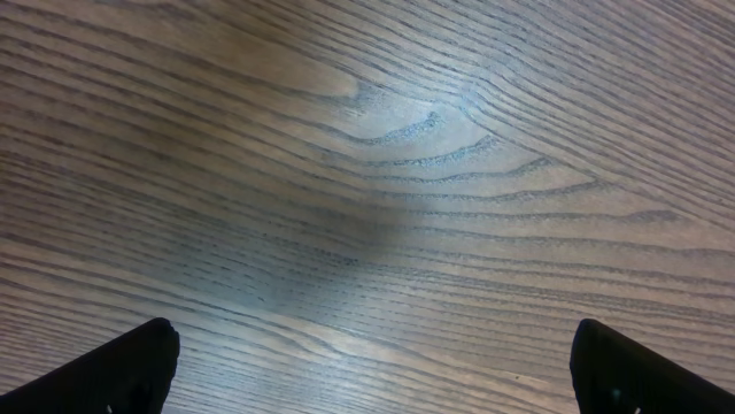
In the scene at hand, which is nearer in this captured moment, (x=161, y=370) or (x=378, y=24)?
(x=161, y=370)

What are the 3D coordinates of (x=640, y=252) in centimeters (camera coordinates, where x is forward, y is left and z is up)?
(20.9, -15.3, -2.5)

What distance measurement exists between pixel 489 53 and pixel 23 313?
255 millimetres

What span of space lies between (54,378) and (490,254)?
180 mm

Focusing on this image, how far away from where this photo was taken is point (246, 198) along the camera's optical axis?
177mm

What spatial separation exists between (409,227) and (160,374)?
12.7cm

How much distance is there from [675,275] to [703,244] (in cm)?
2.3

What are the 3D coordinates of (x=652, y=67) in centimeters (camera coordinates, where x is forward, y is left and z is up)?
(18.2, -14.0, 6.9)

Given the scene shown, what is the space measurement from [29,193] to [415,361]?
8.12 inches

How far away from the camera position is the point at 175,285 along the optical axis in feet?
0.60

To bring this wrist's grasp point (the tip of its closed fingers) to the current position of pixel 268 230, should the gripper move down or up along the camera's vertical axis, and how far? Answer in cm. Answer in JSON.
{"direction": "up", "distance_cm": 2.3}

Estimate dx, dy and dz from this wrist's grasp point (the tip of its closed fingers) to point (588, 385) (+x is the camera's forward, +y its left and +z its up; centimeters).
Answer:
(-1.2, -5.0, -0.6)

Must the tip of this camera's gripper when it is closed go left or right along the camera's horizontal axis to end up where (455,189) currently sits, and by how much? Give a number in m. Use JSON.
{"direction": "right", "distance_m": 0.044}

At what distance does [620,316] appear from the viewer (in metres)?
0.22

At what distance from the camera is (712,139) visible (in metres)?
0.20

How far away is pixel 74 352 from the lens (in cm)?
18.7

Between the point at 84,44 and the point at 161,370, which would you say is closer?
the point at 161,370

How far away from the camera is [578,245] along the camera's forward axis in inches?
8.00

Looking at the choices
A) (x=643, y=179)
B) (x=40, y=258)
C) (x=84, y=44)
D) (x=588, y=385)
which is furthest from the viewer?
(x=643, y=179)

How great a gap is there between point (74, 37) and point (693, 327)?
0.36 meters

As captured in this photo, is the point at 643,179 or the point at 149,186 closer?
the point at 149,186

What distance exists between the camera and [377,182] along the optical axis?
0.596ft

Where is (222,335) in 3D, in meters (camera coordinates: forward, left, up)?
(0.193, 0.077, -0.066)

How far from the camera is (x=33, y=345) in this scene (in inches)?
7.23

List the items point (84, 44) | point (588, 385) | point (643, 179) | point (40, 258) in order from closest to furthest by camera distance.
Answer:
point (588, 385)
point (84, 44)
point (40, 258)
point (643, 179)

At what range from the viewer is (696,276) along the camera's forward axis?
0.22 meters

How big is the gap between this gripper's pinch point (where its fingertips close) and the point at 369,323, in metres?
0.11
